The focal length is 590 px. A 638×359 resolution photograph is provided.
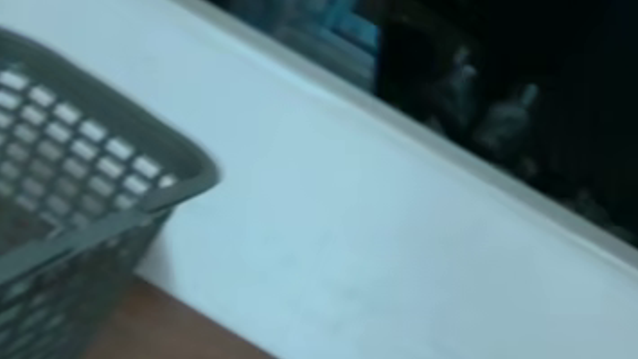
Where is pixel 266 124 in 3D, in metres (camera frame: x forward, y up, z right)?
(0.745, 0.069, -0.068)

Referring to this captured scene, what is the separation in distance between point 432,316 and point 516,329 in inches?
4.24

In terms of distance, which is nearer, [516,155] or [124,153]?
[124,153]

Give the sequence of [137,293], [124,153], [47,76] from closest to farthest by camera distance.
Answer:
[47,76] → [124,153] → [137,293]

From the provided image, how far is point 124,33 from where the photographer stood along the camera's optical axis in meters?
0.73

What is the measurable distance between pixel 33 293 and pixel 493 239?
56.1cm

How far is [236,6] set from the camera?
2.447 feet

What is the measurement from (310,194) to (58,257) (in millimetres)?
448

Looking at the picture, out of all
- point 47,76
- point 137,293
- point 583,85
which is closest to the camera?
point 47,76

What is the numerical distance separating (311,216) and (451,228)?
0.583 feet

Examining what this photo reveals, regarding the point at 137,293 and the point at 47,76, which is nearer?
the point at 47,76

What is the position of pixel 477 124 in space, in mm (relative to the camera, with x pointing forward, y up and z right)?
(749, 67, 193)

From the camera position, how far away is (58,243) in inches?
13.68

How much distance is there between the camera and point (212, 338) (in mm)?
792

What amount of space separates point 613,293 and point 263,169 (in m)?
0.46

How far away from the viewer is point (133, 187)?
595mm

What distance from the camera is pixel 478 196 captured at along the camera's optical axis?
739 millimetres

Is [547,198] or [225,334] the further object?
[225,334]

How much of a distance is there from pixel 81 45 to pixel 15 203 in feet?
0.77

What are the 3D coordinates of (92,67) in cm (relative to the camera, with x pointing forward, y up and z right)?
(74.9, 14.8, -29.8)

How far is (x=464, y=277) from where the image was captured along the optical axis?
76.8 centimetres

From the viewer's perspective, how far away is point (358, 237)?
2.527 ft

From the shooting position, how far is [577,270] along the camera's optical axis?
0.75 m
